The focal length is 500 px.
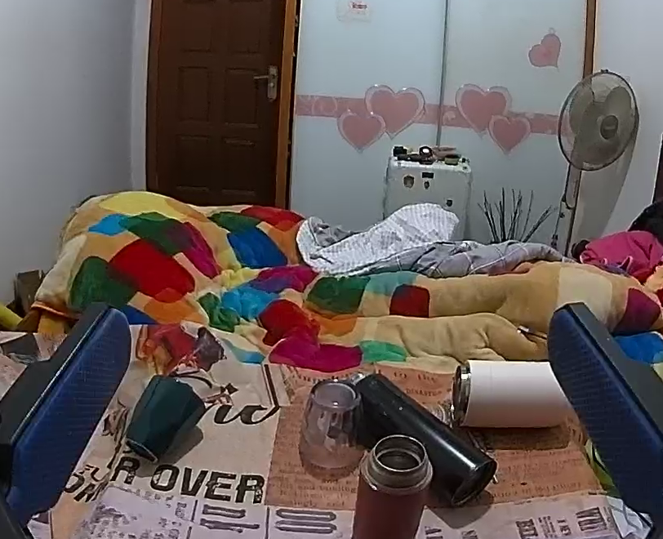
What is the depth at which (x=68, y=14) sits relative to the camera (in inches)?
72.18

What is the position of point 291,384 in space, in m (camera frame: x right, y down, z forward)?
(-0.063, 0.188, 0.803)

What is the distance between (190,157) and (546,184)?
2.080m

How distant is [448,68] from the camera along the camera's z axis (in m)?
2.209

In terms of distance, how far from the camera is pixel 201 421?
0.593 metres

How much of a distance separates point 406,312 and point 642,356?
1.625ft

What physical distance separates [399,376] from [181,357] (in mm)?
351

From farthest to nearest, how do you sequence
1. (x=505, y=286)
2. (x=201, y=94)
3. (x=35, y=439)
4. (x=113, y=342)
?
(x=201, y=94), (x=505, y=286), (x=113, y=342), (x=35, y=439)

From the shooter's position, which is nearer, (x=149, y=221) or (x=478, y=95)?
(x=149, y=221)

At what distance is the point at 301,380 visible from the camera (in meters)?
0.808

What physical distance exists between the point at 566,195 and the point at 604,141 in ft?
1.104

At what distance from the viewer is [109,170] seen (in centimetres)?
261.5

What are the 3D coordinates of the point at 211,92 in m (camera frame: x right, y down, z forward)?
(-0.731, -1.039, 2.818)

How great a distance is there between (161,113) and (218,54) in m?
0.517

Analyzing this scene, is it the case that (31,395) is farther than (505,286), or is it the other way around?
(505,286)

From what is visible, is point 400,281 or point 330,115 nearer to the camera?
point 400,281

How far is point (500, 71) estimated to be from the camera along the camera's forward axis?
2.206 metres

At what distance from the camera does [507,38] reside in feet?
7.040

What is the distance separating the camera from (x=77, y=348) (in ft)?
0.326

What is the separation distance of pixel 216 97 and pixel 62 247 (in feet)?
6.549

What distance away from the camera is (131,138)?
2.900 metres

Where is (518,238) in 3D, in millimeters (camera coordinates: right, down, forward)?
(957, -133, 2468)

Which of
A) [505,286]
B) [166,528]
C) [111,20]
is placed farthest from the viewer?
[111,20]
